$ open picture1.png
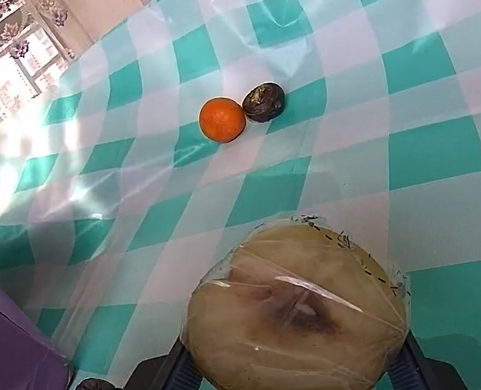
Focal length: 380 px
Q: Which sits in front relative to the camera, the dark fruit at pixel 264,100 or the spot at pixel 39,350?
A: the spot at pixel 39,350
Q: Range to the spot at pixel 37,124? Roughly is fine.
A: 19 inches
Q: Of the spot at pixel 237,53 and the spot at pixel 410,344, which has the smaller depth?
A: the spot at pixel 410,344
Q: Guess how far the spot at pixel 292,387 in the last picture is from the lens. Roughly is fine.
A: 3 inches
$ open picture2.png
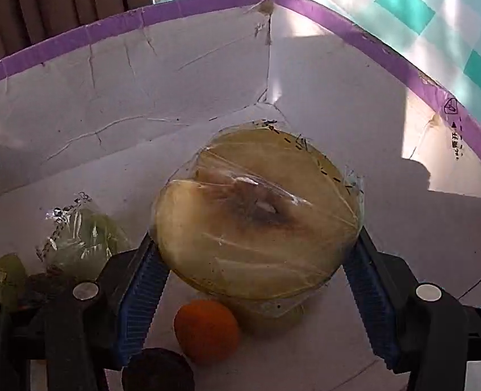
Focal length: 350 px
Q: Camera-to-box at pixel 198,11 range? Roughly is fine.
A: 9 inches
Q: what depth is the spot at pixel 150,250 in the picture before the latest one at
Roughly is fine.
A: 12 inches
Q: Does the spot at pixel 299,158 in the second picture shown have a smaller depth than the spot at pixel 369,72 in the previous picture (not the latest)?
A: yep
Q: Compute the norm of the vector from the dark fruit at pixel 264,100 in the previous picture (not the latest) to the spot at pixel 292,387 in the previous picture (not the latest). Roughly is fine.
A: 11 inches
